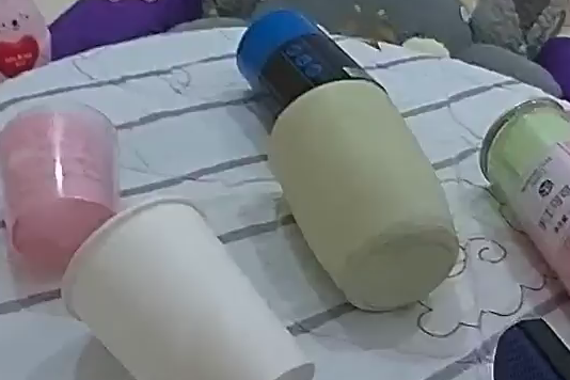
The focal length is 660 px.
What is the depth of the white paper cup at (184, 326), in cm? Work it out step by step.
True size ~ 5.8 cm
Edges: (133, 376), (242, 270)
Size in pixels = sqrt((242 - 133)**2 + (376 - 270)**2) = 152 px
Depth = focal length * true size / size in pixels = 660 * 5.8 / 152 = 25.2 cm
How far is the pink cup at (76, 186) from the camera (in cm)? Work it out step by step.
True size ~ 5.7 cm
Edges: (2, 194), (117, 183)
Size in pixels = sqrt((117 - 2)**2 + (194 - 183)**2) = 116 px
Depth = focal length * true size / size in pixels = 660 * 5.7 / 116 = 32.4 cm
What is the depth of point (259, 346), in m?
0.225
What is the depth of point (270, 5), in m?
1.032
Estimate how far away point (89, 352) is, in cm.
27.8
